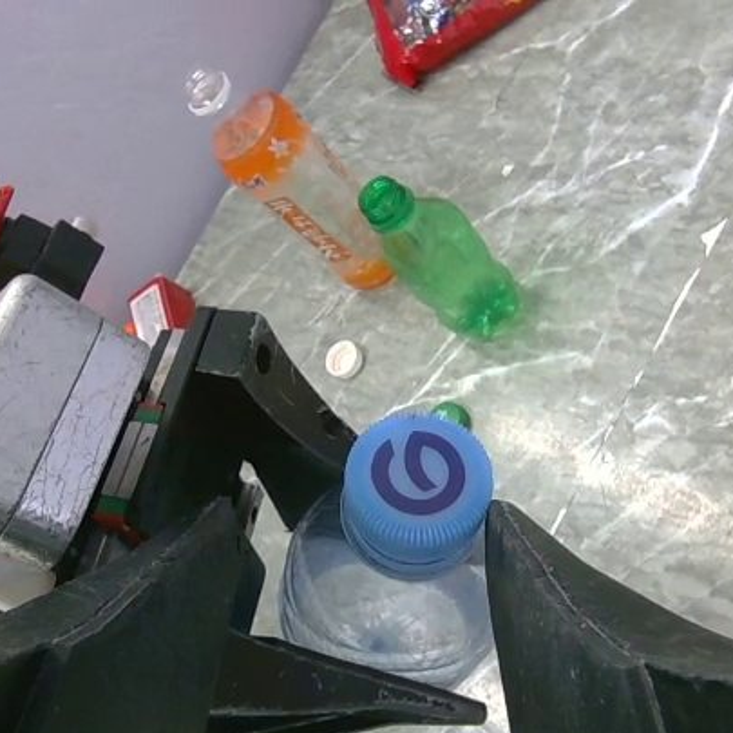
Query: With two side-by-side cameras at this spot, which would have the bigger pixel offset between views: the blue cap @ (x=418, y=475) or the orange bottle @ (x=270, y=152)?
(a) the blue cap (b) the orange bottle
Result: a
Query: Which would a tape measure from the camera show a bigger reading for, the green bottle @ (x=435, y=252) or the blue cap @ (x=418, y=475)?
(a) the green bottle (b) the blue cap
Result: a
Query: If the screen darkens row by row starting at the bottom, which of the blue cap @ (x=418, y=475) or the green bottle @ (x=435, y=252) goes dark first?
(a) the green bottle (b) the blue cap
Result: b
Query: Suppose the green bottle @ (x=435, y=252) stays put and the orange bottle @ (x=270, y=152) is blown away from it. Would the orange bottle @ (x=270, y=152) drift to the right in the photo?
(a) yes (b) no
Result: b
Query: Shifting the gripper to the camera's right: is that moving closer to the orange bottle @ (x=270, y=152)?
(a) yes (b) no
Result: b
